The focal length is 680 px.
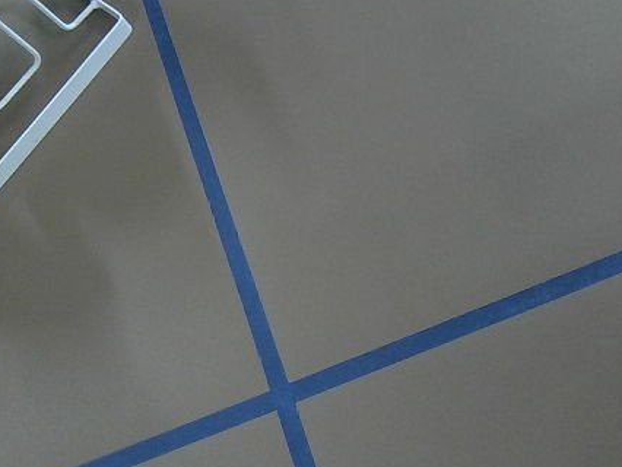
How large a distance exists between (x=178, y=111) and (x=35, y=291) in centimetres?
12.8

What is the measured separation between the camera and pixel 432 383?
1.080ft

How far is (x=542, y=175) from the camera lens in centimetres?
34.2

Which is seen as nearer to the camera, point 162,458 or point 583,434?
point 583,434

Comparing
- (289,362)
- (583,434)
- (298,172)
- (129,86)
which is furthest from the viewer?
(129,86)

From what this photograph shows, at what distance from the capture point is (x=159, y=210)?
0.381m

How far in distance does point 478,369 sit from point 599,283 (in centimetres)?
7.2

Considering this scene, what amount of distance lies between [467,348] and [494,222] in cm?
6.4

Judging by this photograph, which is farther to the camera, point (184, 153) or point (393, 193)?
point (184, 153)

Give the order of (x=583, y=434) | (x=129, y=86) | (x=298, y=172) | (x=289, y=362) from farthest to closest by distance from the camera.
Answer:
(x=129, y=86), (x=298, y=172), (x=289, y=362), (x=583, y=434)

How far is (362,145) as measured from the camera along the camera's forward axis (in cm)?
36.6

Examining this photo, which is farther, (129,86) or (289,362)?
(129,86)

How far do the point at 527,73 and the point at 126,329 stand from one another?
254 mm

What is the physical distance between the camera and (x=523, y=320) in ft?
1.074

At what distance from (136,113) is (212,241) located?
9.4cm

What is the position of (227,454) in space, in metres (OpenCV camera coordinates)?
(-0.041, 0.109, 0.342)

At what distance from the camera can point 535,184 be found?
342mm

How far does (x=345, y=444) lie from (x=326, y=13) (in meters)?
0.237

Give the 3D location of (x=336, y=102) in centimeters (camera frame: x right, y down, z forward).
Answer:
(1.4, -7.3, 37.6)

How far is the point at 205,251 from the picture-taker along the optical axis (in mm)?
370

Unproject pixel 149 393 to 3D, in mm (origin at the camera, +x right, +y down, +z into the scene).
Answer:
(-83, 82, 357)

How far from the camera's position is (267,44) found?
1.291 ft

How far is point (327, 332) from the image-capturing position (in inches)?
13.60
